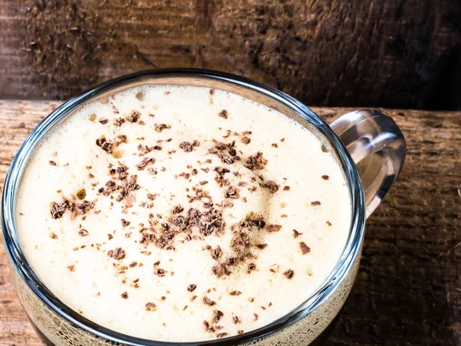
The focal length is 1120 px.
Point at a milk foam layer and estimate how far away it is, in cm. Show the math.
Pixel: (182, 213)
Edge pixels: (16, 208), (348, 218)
Span in pixels = √((348 − 16)² + (218 − 208)²) = 332 px
Actual span ≈ 8.8 cm
Depth = focal length × actual span / span in pixels = 1120 × 8.8 / 332 = 29.7 cm
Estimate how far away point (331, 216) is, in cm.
29.8
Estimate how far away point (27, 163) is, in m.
0.308
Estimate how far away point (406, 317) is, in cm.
35.8
